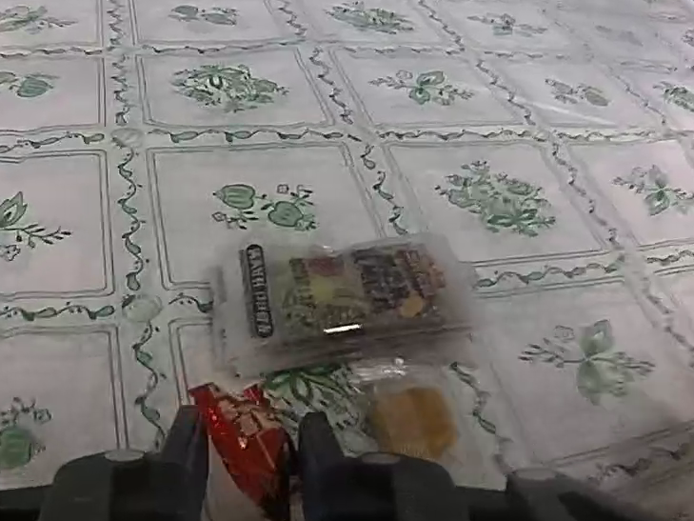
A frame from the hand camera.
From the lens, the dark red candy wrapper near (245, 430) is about 5.5 inches away.
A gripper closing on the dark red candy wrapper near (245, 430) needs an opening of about 0.5 inches.
